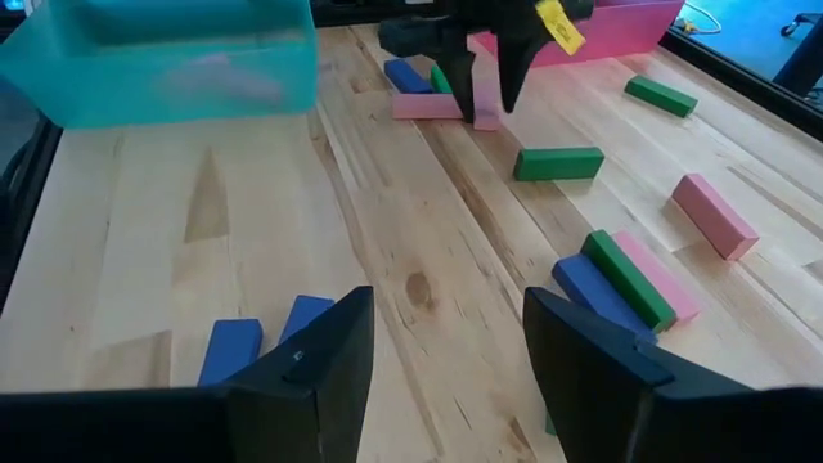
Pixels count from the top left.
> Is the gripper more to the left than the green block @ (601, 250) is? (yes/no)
Yes
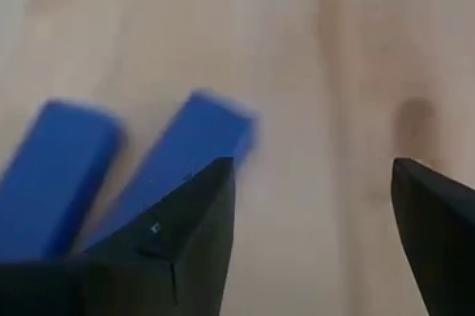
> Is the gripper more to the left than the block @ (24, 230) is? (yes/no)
No
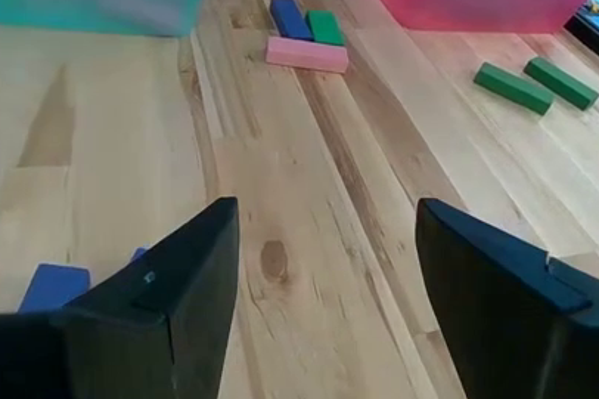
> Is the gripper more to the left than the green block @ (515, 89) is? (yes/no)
Yes
